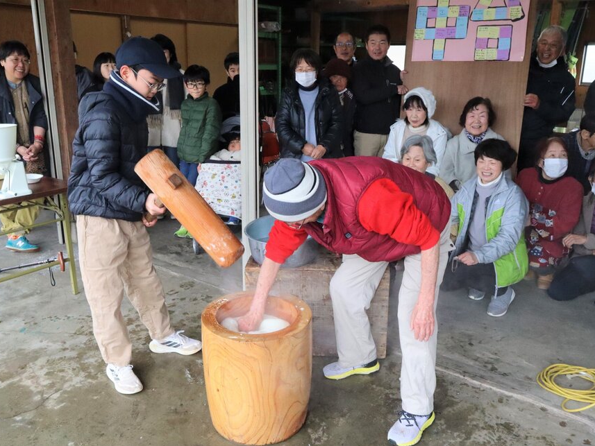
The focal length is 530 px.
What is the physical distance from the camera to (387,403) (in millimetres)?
2413

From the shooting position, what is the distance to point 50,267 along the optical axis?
11.4ft

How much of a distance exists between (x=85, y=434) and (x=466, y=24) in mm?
3368

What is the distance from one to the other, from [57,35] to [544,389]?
395 centimetres

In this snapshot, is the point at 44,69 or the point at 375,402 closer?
the point at 375,402

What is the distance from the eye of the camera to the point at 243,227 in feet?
10.4

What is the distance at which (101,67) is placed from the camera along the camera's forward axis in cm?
437

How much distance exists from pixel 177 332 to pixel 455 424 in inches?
58.3

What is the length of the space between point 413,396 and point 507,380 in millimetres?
672

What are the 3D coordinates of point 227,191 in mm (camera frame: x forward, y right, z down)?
(4484, -591, -270)

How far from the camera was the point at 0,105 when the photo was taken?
420cm

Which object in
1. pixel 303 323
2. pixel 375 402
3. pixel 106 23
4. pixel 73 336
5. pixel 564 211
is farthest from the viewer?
pixel 106 23

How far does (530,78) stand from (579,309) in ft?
5.39

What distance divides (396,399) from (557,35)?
2.85 m

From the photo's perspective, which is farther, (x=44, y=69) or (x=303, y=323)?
(x=44, y=69)

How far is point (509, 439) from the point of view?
2.18 meters

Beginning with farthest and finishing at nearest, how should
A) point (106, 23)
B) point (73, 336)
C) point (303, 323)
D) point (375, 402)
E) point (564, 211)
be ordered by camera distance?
point (106, 23) > point (564, 211) > point (73, 336) > point (375, 402) > point (303, 323)

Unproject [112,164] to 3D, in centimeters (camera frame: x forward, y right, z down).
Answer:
(221, -77, -25)

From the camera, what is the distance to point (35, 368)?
2.69 metres

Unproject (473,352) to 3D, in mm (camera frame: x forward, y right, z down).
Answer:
(2858, 951, 699)

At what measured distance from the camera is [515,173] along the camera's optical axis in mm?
3871

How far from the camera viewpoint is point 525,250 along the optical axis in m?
3.42

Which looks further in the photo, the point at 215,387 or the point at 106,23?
the point at 106,23
